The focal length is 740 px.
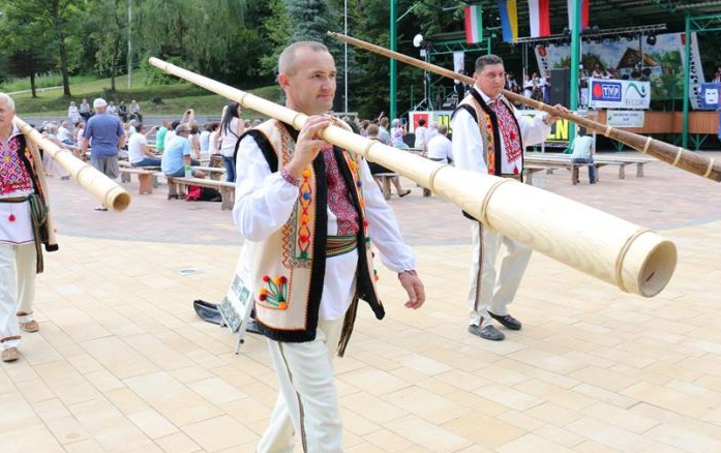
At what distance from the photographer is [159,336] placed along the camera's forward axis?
5483 mm

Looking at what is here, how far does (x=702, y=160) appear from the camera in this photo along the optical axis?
340 cm

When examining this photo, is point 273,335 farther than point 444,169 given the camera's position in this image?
Yes

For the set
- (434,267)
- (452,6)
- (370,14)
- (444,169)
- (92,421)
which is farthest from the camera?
(370,14)

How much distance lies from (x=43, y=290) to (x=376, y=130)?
24.6 feet

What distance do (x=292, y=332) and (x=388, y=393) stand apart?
68.7 inches

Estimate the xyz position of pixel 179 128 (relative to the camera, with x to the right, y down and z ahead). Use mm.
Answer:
(-3294, -1779, 13392)

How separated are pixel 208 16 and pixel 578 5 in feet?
81.9

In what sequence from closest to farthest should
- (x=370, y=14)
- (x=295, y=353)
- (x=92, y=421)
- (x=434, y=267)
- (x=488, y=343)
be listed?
(x=295, y=353), (x=92, y=421), (x=488, y=343), (x=434, y=267), (x=370, y=14)

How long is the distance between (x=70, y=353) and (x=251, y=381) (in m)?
1.47

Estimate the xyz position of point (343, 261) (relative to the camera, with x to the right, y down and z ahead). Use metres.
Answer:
(-0.06, 0.14, 2.89)

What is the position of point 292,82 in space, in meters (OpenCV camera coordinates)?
(-0.27, -0.56, 2.86)

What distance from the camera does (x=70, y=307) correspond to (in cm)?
633

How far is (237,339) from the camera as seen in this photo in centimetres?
507

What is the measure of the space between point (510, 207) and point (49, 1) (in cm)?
4481

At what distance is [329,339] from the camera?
291 cm

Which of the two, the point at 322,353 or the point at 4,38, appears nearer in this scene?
the point at 322,353

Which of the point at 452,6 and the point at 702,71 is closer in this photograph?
the point at 702,71

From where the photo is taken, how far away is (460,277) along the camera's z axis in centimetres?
726

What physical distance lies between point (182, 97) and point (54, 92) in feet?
40.3

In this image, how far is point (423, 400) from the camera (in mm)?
4237

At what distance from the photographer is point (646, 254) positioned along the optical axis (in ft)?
5.03

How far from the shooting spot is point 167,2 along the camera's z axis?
129ft
